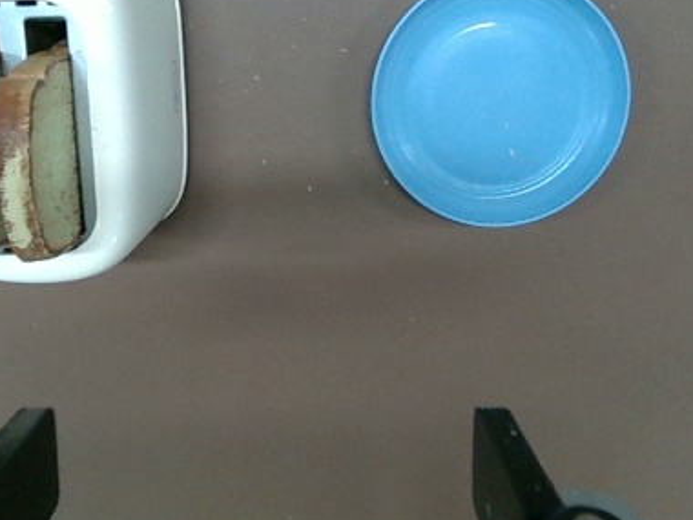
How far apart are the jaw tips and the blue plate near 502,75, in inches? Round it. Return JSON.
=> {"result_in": 17}
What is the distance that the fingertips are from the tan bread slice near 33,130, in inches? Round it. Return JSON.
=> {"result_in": 9}
